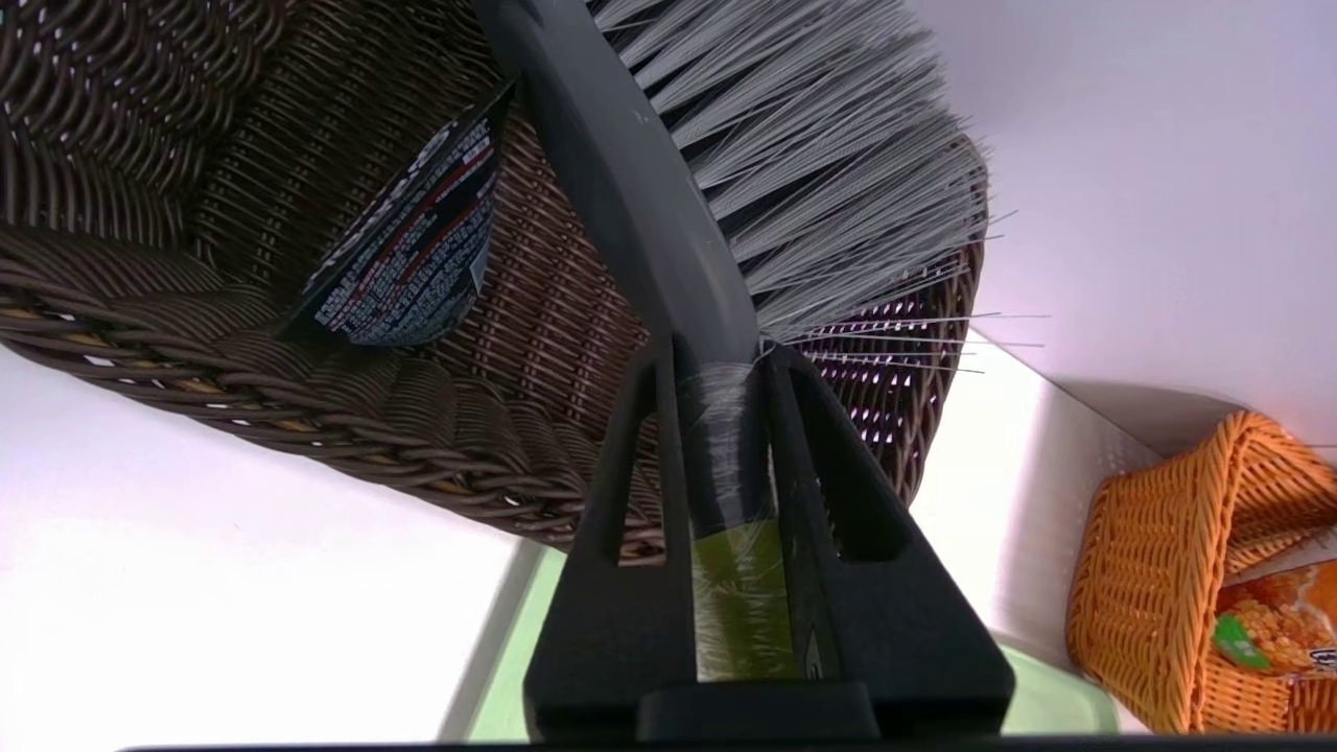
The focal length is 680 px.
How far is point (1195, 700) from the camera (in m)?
0.33
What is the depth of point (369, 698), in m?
0.25
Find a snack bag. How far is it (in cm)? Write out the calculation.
Pixel: (1274, 635)
Endpoints: (1274, 556), (1274, 675)
Apparent span = 675 − 556 = 119 px
Physical span ≈ 7.1 cm
Depth = focal length × physical span ÷ apparent span = 680 × 7.1 ÷ 119 = 40.6 cm
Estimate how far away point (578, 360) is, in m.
0.29
